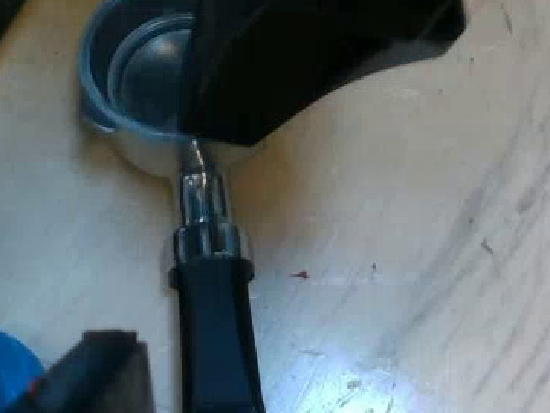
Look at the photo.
[request] For this image, determine the depth of the wooden table seen at x=533, y=179. Answer in cm. Roughly is fine.
[reply] Roughly 32cm.
[request] What's the range from the camera to the handle seen at x=219, y=363 (cm)? Roughly is fine.
[reply] 27cm, roughly.
[request] Estimate how far the handle seen at x=219, y=363 lies from the wooden table seen at x=533, y=179 in the physical scene. Answer in cm. Roughly is fine.
[reply] The distance is about 13cm.
[request] From this vantage point, how far off is pixel x=443, y=228 (cm)? Roughly is fine.
[reply] Roughly 31cm from the viewpoint.
[request] Pixel x=540, y=210 — depth (cm)? Roughly is fine.
[reply] Depth: 31cm.
[request] Depth ordering question: pixel x=378, y=92 in front of pixel x=200, y=370 relative to the camera? Return a boolean.
[reply] False
[request] Please report the distance between the lens and pixel x=268, y=358. Answer in cm. Roughly is fine.
[reply] Roughly 29cm from the viewpoint.
